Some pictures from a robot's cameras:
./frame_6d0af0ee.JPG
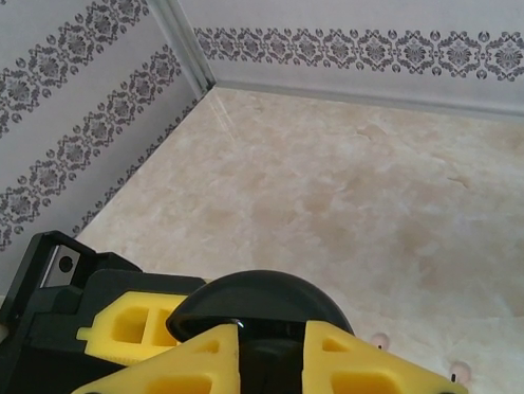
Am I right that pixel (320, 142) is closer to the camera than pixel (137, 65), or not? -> yes
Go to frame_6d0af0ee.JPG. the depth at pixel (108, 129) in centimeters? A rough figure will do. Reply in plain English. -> Approximately 76 cm.
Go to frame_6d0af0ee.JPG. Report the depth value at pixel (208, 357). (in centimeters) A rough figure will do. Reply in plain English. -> It's roughly 8 cm from the lens.
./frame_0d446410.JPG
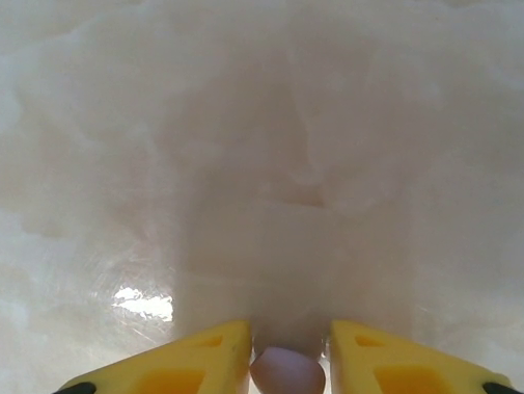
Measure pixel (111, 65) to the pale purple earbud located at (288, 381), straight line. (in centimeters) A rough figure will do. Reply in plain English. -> roughly 7 cm
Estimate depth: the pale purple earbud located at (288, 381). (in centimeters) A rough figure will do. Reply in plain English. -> Estimated at 8 cm.
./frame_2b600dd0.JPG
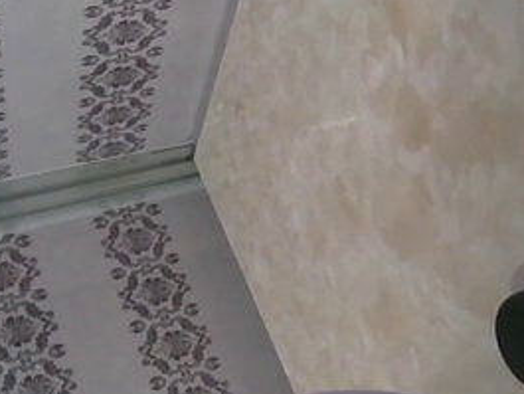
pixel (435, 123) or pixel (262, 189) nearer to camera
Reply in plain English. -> Pixel (435, 123) sits closer.
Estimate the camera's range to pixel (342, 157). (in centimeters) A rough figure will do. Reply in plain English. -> Its depth is about 52 cm.
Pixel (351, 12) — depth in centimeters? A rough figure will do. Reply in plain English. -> 47 cm.
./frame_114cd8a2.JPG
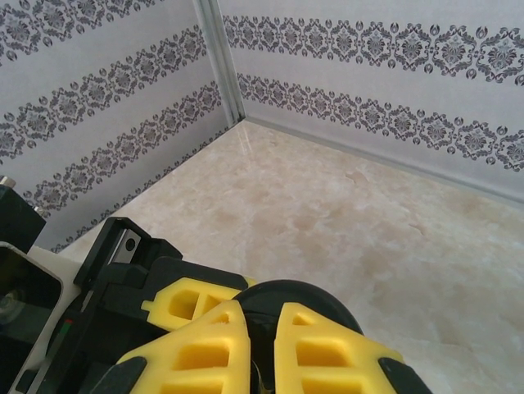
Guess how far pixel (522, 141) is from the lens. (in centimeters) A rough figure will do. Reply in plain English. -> Its depth is about 46 cm.
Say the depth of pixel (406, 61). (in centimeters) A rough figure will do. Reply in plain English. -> Around 51 cm.
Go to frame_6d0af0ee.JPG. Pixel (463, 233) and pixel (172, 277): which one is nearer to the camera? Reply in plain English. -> Pixel (172, 277), it seems.
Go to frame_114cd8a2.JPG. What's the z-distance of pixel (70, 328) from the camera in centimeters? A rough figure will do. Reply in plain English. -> Roughly 12 cm.
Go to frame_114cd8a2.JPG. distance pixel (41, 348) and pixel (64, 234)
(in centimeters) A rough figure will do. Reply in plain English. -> It comes to 66 cm.
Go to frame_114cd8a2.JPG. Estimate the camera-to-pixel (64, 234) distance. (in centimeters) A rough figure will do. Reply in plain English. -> It's roughly 68 cm from the lens.
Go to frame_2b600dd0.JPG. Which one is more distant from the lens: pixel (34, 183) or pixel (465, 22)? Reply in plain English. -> The more distant is pixel (34, 183).
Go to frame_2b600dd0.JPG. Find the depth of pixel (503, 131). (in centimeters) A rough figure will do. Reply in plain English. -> Around 36 cm.
